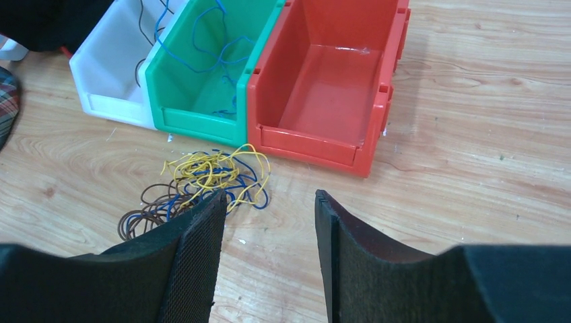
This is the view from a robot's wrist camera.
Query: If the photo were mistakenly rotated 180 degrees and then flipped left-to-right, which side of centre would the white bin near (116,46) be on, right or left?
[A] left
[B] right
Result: [A]
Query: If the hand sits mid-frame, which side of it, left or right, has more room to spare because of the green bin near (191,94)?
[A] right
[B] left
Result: [A]
